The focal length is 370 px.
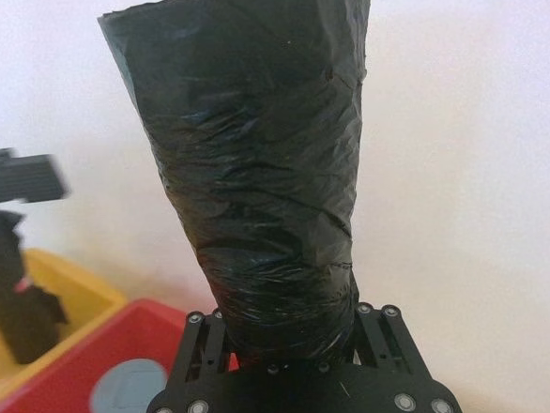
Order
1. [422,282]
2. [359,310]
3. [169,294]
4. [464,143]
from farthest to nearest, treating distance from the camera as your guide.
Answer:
[169,294]
[422,282]
[464,143]
[359,310]

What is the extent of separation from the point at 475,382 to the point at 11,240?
1.260 ft

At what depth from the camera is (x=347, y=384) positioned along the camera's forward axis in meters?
0.11

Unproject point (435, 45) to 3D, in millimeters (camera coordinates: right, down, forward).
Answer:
(72, -73, 167)

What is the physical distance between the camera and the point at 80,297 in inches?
15.07

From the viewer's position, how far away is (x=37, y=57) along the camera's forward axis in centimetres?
33.0

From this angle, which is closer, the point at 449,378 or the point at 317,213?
the point at 317,213

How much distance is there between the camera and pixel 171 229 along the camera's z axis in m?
0.33

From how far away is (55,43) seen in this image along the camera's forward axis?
0.31 metres

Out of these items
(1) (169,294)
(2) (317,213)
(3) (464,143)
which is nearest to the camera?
(2) (317,213)

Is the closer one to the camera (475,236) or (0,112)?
(475,236)

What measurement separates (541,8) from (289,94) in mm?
131

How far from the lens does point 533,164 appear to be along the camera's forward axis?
0.17 meters

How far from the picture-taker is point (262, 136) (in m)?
0.08

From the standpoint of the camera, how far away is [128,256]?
1.296 ft

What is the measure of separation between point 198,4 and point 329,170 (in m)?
0.05

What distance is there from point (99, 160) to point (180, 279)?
137mm

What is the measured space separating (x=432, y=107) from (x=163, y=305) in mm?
281

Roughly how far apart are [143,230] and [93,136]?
0.10 metres

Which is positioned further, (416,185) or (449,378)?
(449,378)

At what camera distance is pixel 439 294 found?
212 millimetres

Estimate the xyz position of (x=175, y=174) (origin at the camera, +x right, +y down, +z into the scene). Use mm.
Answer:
(-24, -8, 89)

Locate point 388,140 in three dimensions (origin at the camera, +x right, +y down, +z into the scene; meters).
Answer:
(0.060, -0.035, 0.195)
